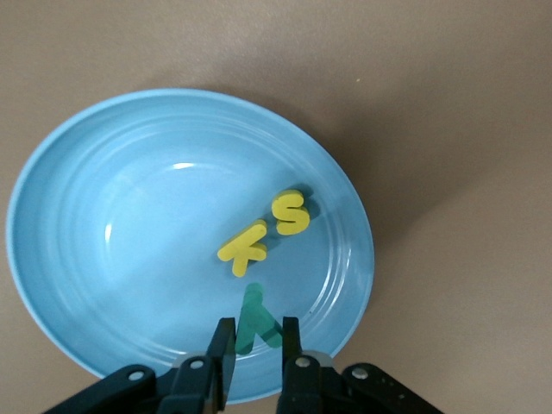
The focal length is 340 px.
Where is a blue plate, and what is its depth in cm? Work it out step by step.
Position in the image: (130, 216)
Edges: (6, 246), (365, 212)
Size in the image = sqrt((365 - 6)**2 + (246 - 212)**2) = 361 px
Real size ~ 18.7 cm
Distance from the camera = focal length * real size / size in the image = 340 * 18.7 / 361 = 17.6 cm
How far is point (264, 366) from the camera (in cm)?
21.9
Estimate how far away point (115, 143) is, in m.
0.17
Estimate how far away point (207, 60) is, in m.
0.17
